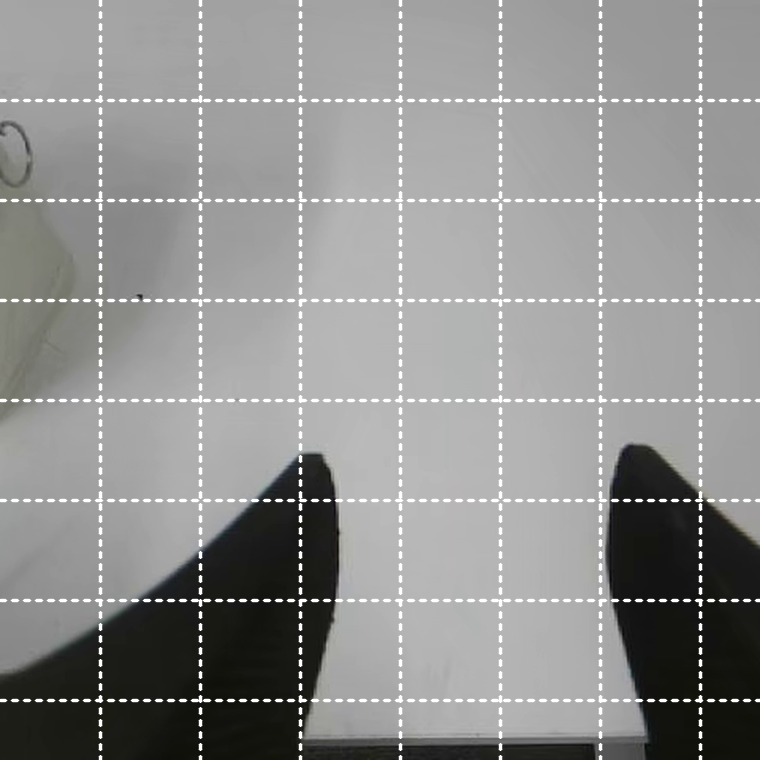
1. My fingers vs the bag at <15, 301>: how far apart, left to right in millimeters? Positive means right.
-208
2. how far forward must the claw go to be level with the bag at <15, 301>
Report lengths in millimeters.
244
